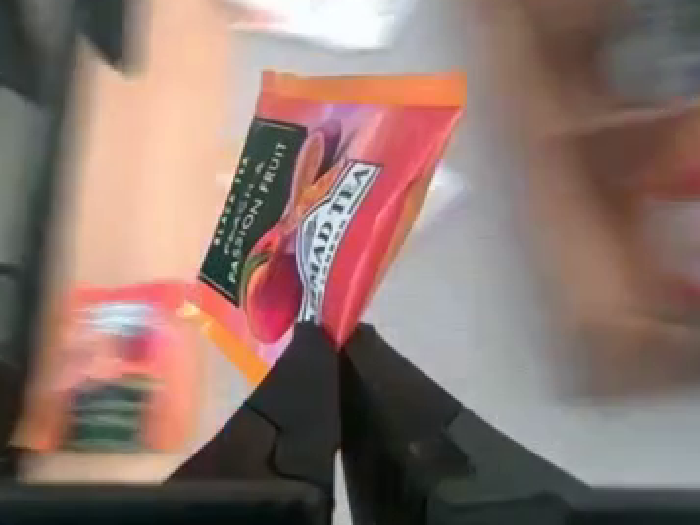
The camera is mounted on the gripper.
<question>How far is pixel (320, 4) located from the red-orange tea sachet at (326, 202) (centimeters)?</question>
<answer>The distance is about 26.0 centimeters.</answer>
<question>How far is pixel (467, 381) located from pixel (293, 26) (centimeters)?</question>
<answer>The distance is about 21.4 centimeters.</answer>
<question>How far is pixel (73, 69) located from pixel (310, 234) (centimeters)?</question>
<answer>The distance is about 32.3 centimeters.</answer>
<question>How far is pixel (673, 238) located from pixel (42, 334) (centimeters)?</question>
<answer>The distance is about 25.6 centimeters.</answer>
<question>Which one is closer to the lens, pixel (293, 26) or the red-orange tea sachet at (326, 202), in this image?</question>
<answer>Looks like the red-orange tea sachet at (326, 202).</answer>
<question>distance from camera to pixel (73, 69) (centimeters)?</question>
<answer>Roughly 37.5 centimeters from the viewpoint.</answer>
